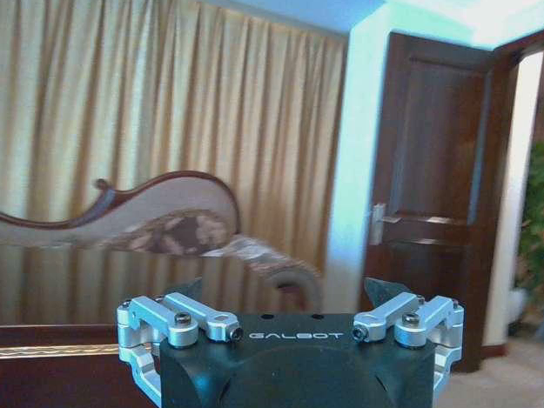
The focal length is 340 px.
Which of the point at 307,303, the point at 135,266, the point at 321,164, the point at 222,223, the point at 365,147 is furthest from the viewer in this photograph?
the point at 321,164

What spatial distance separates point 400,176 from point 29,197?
2.365 meters

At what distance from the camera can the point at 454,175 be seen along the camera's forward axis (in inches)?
81.84

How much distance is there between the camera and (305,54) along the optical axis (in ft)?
9.336

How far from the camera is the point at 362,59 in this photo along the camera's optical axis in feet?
7.606

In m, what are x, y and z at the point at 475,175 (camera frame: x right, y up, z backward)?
(1.253, 0.177, -2.099)

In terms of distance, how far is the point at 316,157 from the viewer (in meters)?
2.943

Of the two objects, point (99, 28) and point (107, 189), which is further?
point (99, 28)

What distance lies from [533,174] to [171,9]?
2996 mm

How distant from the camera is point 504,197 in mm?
2170

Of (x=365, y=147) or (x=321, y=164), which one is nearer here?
(x=365, y=147)

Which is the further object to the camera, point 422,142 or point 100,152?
point 100,152

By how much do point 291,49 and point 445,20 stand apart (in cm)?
113.4

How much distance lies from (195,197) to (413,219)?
4.269 feet

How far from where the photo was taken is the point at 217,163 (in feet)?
8.702

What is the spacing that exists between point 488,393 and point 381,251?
3.223 ft

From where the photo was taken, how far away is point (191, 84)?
2.540 meters

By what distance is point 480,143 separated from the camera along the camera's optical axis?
2095 millimetres

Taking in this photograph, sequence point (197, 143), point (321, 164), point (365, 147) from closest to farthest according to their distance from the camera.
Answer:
point (365, 147) → point (197, 143) → point (321, 164)

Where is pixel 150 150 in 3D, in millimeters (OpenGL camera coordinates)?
(-884, 386, -2459)

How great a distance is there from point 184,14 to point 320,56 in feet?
3.774

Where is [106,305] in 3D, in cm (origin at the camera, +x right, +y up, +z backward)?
(-24.0, -14.8, -48.8)

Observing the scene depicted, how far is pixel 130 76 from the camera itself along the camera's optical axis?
2371 millimetres
